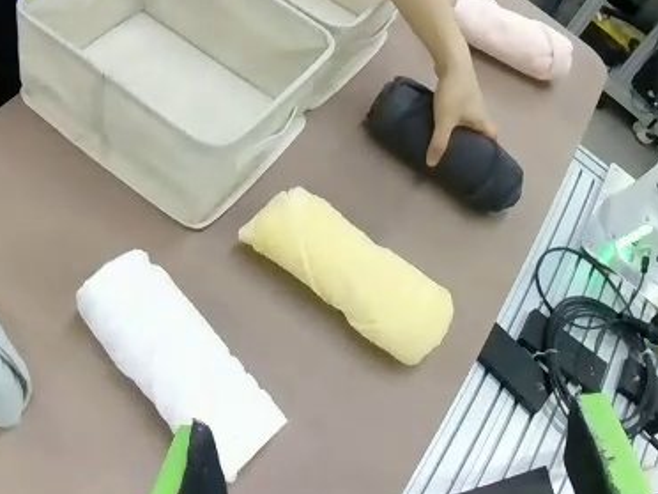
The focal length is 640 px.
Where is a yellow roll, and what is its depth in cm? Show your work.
Pixel: (400, 308)
Edges: (264, 209), (441, 339)
Size in pixels = √((441 − 264)² + (339 − 209)²) = 220 px
Physical size ≈ 21.3 cm
Depth = focal length × physical size ÷ size in pixels = 640 × 21.3 ÷ 220 = 62.0 cm
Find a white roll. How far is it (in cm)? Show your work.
Pixel: (153, 331)
Edges: (143, 393), (215, 333)
Size in pixels = √((215 − 143)² + (393 − 333)²) = 94 px
Physical size ≈ 8.1 cm
Depth = focal length × physical size ÷ size in pixels = 640 × 8.1 ÷ 94 = 55.1 cm
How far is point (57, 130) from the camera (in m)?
0.66
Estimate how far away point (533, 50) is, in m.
0.90
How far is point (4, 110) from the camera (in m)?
0.66
